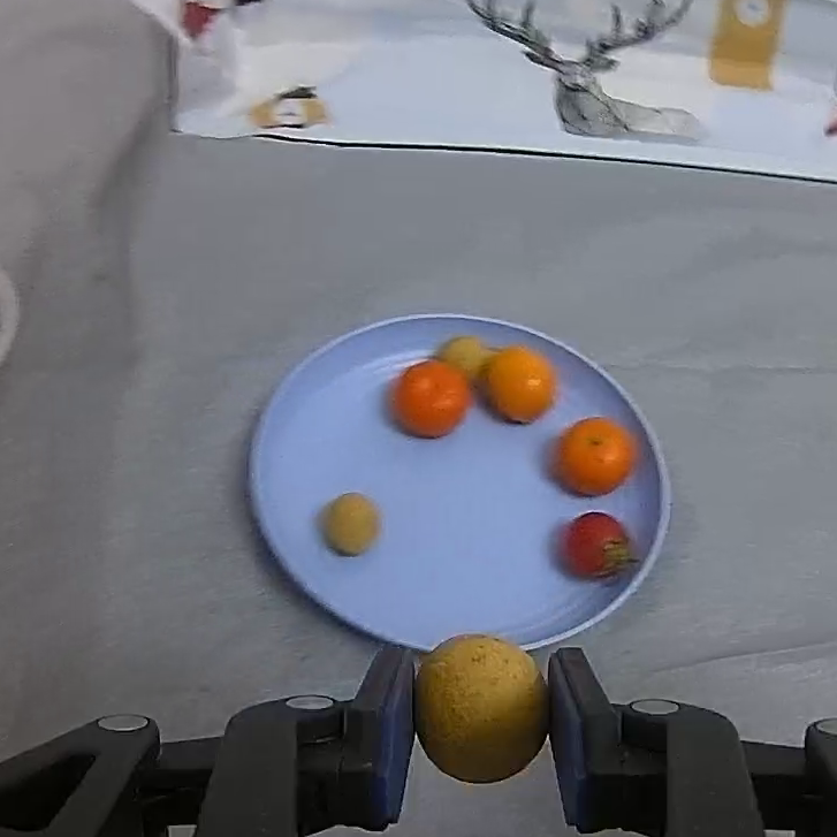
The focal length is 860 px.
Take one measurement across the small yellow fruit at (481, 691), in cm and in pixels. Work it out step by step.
Physical span ≈ 2.4 cm
Edges: (481, 636), (481, 783)
Span in the image = 783 - 636 = 147 px
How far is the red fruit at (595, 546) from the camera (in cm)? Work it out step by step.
Physical span ≈ 3.2 cm
Edges: (562, 559), (627, 534)
Span in the image = √((627 - 562)² + (559 - 534)²) = 70 px
Distance from the camera = focal length × physical span / span in the image = 860 × 3.2 / 70 = 39.3 cm
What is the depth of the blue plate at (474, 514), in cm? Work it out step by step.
Physical span ≈ 19.6 cm
Edges: (250, 486), (665, 477)
Span in the image = √((665 - 250)² + (486 - 477)²) = 415 px
Distance from the camera = focal length × physical span / span in the image = 860 × 19.6 / 415 = 40.6 cm
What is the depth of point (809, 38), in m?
0.647
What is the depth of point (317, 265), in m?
0.500
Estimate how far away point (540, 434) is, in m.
0.437
